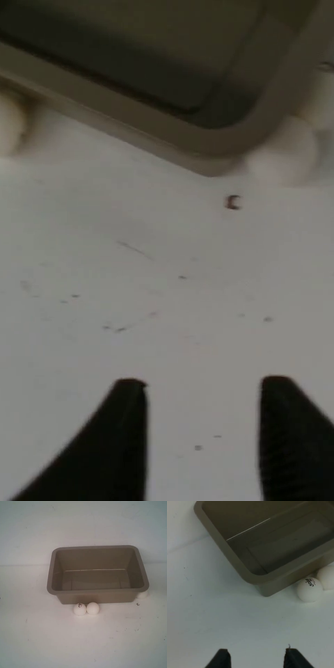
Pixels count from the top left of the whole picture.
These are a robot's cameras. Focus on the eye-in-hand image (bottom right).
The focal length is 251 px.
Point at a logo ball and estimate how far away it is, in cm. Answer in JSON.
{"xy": [309, 589], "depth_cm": 38.5}
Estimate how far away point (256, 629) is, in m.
0.398
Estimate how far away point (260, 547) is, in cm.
49.4
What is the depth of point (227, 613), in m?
0.421
